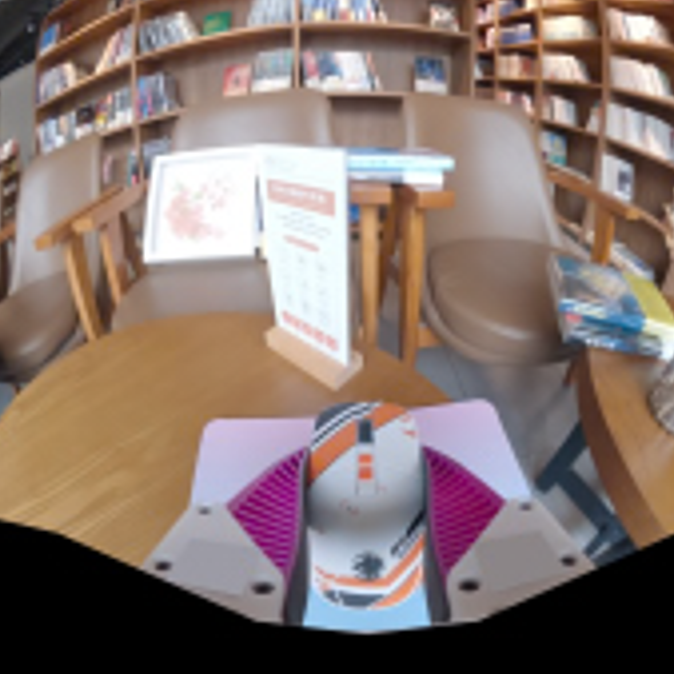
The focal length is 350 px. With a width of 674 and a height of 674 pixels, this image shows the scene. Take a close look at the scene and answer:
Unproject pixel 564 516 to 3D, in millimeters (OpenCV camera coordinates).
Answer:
(504, 424, 589)

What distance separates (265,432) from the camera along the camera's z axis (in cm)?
29.1

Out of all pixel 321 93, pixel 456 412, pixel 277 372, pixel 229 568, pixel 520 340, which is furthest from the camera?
pixel 321 93

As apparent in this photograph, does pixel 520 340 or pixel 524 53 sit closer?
pixel 520 340

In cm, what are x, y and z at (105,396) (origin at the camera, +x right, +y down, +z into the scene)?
(-25.7, 6.9, 31.8)

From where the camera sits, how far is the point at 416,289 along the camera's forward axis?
26.61 inches

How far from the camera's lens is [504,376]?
103.3 centimetres

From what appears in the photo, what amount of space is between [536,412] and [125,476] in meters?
1.032

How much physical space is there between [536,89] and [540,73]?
0.173m

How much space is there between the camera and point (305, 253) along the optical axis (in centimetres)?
28.8

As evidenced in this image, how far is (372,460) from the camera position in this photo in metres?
0.136

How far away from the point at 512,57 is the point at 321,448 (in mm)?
3613

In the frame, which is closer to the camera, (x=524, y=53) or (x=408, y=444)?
(x=408, y=444)

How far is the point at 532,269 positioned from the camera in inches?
28.31

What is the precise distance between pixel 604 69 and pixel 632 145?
0.551m

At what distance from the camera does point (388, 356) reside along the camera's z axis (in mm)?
362

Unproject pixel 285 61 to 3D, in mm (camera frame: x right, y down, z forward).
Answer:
(-276, -1263, 1229)

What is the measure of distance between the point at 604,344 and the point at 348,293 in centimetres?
33.3

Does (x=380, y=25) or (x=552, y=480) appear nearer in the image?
(x=552, y=480)

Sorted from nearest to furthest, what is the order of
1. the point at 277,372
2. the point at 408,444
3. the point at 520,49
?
the point at 408,444, the point at 277,372, the point at 520,49

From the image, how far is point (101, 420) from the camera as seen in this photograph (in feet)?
0.960

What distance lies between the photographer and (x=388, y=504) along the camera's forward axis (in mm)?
127

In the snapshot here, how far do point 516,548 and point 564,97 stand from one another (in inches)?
123.12
